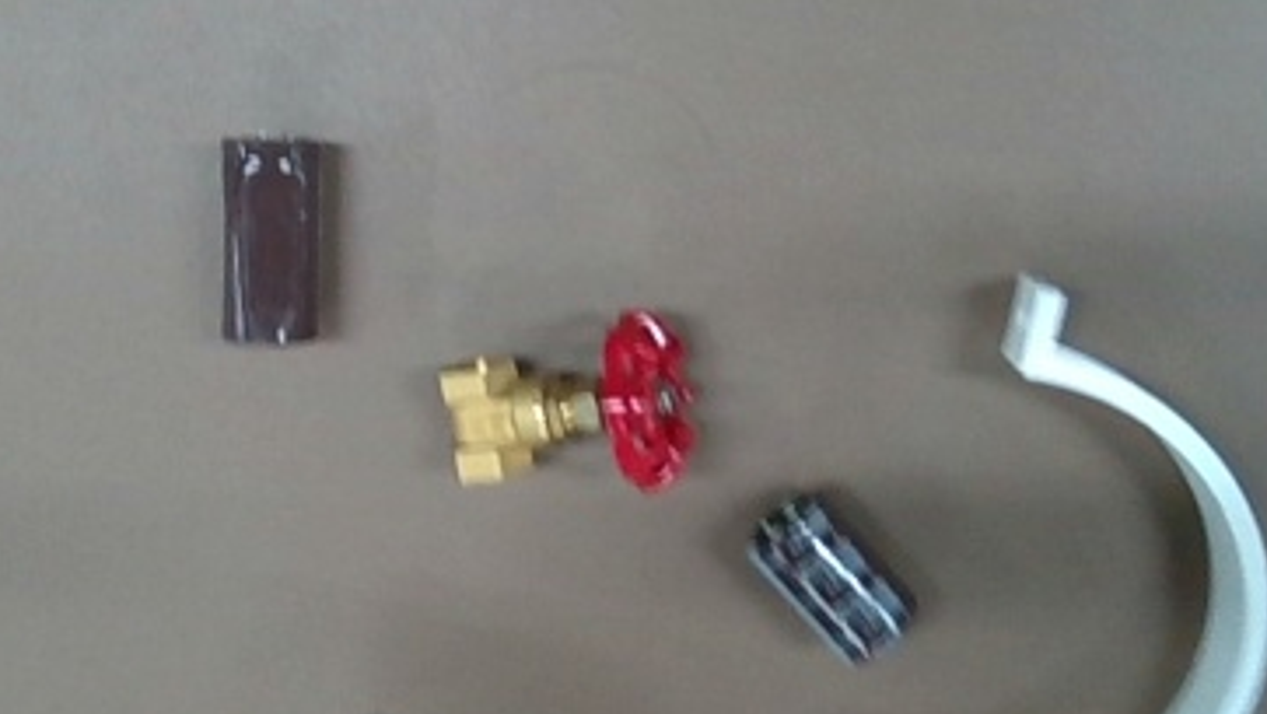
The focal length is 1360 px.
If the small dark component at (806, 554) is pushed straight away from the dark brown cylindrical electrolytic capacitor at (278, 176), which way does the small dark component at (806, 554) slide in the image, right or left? right
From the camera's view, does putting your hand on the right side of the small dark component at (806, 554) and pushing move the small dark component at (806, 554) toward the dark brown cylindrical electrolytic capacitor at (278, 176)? yes
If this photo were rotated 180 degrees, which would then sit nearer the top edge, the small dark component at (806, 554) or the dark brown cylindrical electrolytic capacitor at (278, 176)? the small dark component
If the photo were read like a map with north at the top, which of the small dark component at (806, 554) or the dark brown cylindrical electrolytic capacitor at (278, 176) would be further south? the small dark component
